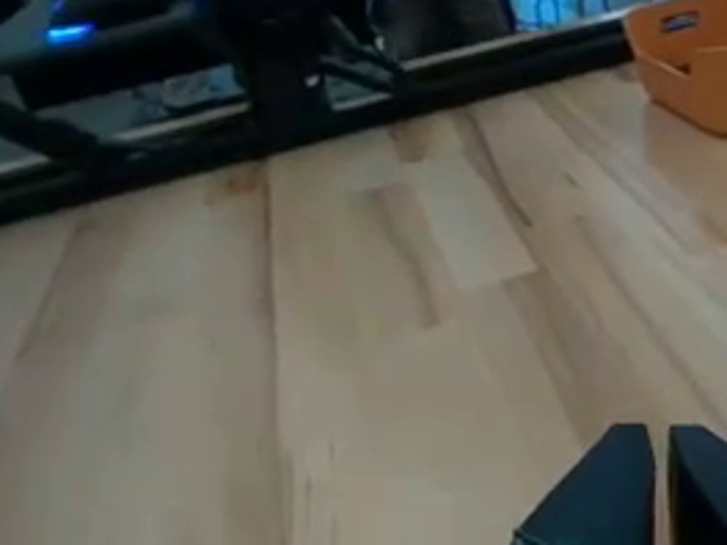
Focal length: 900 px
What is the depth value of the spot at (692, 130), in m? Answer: 0.554 meters
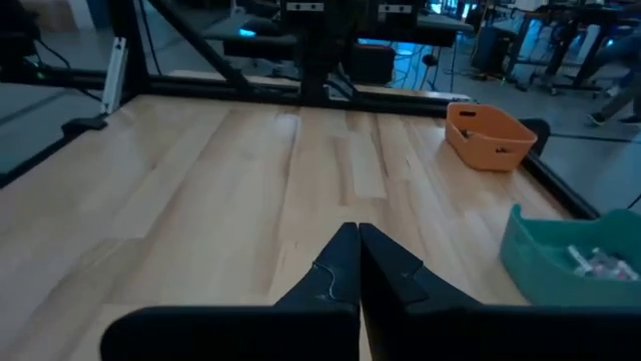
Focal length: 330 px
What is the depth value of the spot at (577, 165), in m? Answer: 2.438 meters
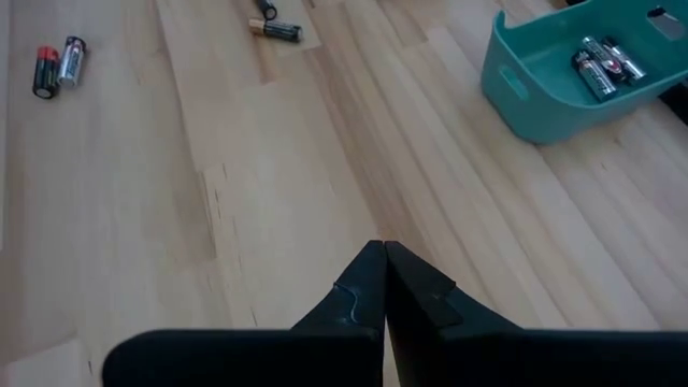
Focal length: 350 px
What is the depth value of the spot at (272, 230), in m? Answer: 0.246 meters
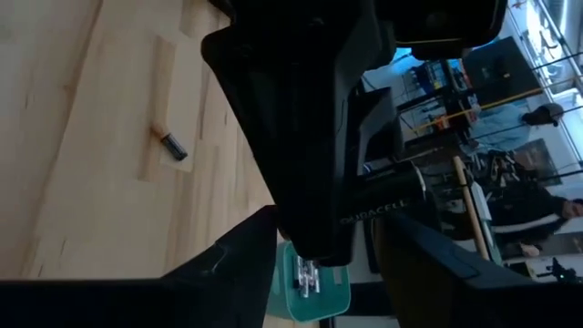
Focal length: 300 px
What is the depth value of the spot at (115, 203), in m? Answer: 0.285 meters
